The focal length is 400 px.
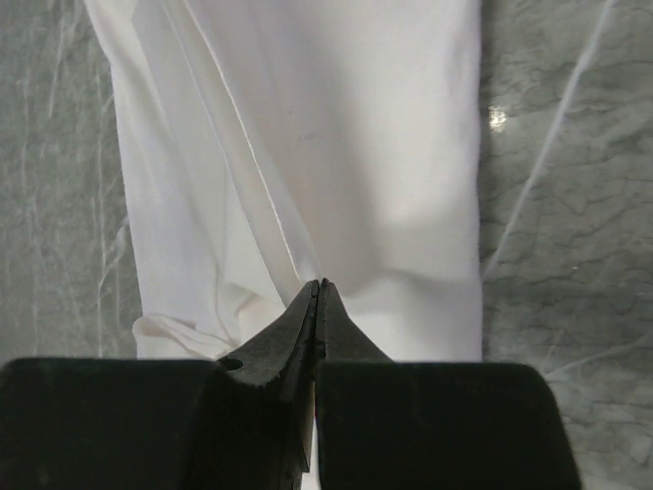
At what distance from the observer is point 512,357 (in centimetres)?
16.3

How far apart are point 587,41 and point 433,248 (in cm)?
8.9

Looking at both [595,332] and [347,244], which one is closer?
[595,332]

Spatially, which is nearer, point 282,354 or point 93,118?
point 282,354

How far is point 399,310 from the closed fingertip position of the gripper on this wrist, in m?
0.052

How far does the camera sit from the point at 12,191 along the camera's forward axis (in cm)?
40.8

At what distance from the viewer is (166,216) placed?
0.272 metres

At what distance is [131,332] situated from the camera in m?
0.329

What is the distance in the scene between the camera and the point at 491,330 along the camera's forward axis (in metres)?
0.166

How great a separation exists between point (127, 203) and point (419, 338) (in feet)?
0.766

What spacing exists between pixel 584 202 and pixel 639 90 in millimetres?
38

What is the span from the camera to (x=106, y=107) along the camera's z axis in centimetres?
28.8

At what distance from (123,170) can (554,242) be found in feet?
0.918

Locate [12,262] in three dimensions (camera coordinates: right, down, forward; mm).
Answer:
(-362, 22, 446)

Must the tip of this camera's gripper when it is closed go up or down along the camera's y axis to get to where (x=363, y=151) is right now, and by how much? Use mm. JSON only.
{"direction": "up", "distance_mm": 59}

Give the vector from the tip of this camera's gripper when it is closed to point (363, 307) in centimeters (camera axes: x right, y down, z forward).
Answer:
(1.9, 1.3, 4.5)

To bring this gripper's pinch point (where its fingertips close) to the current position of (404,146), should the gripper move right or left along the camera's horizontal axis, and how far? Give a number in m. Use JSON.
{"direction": "right", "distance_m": 0.035}

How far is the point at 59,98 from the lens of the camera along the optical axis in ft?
1.058

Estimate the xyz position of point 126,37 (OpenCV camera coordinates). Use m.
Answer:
(-0.132, -0.131, 0.252)

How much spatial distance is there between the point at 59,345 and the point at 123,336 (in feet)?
0.462

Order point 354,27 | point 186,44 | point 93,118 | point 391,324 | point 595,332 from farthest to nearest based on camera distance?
point 93,118 > point 186,44 > point 391,324 > point 354,27 > point 595,332

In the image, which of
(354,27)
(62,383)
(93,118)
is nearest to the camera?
(62,383)

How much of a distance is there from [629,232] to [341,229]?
11.4cm

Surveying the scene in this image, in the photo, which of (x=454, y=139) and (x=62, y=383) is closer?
(x=62, y=383)

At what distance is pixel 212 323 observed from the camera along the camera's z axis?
25.9cm

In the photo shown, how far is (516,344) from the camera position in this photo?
0.161m

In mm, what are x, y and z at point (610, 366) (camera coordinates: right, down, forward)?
(100, 45, 144)
